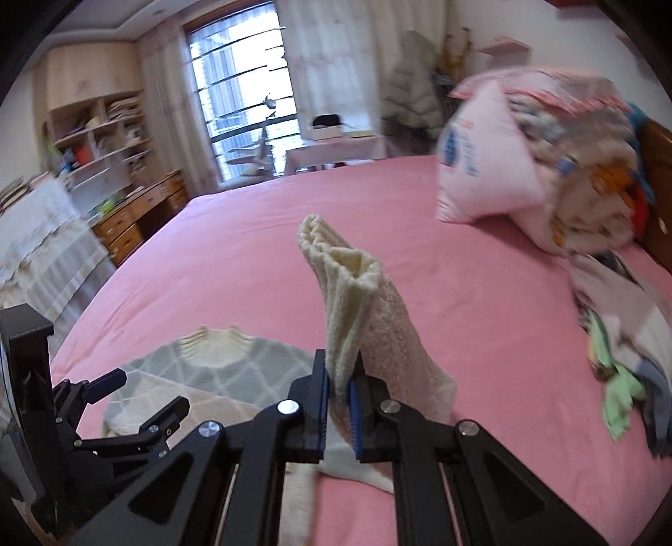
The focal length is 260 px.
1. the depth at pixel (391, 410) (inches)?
That's 2.9 in.
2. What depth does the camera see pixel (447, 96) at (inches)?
55.8 in.
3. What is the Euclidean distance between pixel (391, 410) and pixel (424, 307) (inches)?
16.4 in or so.
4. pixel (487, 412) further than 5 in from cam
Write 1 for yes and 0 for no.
1
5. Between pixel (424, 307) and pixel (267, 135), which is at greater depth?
Pixel (267, 135) is more distant.
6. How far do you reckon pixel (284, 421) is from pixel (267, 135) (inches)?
It comes to 81.6 in.
